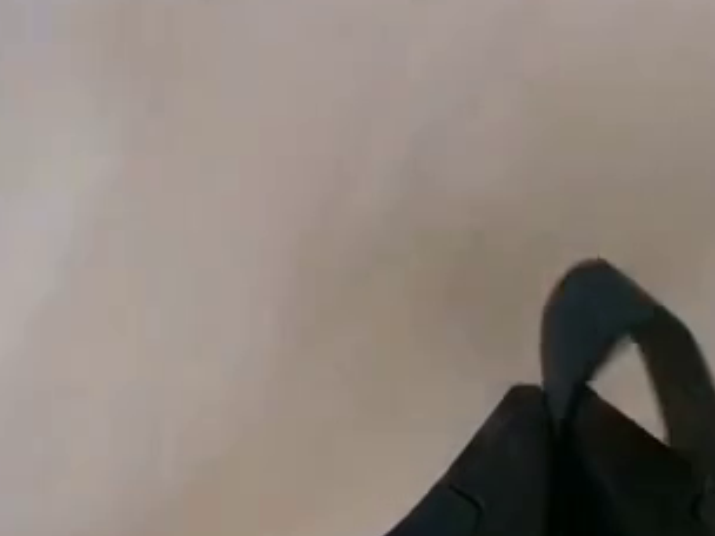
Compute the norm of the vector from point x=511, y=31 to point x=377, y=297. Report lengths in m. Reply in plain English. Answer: 0.050 metres or so.
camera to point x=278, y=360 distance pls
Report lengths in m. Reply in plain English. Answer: About 0.141 metres.
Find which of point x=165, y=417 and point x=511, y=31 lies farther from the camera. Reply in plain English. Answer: Looks like point x=165, y=417.
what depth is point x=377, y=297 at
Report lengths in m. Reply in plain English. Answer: About 0.134 metres from the camera.
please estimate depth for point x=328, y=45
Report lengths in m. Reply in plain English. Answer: 0.128 metres, roughly.
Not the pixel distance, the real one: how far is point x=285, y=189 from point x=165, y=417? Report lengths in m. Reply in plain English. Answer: I get 0.050 metres.
